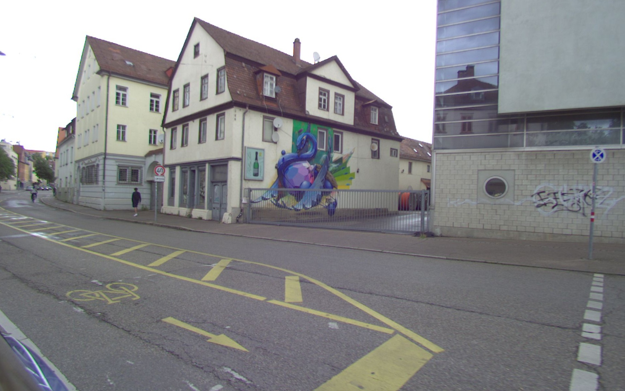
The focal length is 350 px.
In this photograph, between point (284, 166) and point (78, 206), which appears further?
point (78, 206)

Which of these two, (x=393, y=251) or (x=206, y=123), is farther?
(x=206, y=123)

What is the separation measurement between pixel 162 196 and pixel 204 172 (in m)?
11.2

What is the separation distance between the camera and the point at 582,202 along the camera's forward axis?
13.0m

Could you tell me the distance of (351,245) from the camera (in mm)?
12720

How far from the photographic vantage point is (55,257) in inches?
355

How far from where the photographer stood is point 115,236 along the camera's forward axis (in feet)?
46.0

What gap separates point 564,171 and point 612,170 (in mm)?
1383

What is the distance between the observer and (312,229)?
17745 millimetres

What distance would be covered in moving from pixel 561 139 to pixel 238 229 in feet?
48.8

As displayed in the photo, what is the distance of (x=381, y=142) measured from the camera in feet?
93.2

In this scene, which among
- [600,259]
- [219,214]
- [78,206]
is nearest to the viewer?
[600,259]

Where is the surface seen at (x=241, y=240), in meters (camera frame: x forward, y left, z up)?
(14.22, 2.92, -1.81)

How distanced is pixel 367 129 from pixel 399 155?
455 cm

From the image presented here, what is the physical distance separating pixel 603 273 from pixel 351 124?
19.6m

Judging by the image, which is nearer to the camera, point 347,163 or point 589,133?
point 589,133

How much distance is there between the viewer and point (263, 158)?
20534 millimetres

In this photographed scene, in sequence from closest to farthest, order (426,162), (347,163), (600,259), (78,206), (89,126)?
(600,259)
(347,163)
(89,126)
(78,206)
(426,162)

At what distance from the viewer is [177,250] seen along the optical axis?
34.3 ft

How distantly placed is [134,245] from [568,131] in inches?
642

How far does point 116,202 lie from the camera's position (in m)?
28.4

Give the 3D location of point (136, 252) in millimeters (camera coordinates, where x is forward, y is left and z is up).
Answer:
(9836, 5027, -1584)

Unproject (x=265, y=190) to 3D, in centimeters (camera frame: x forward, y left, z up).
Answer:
(2086, 287, 31)
